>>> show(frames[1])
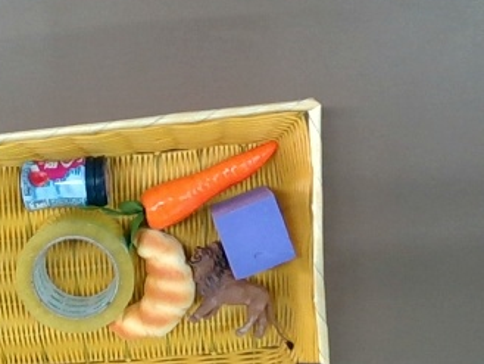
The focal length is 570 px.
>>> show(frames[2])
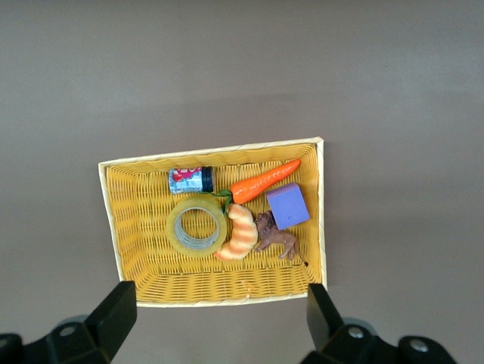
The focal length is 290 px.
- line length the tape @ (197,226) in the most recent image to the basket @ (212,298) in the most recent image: 14 centimetres
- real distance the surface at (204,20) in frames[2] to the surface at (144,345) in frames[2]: 68 centimetres
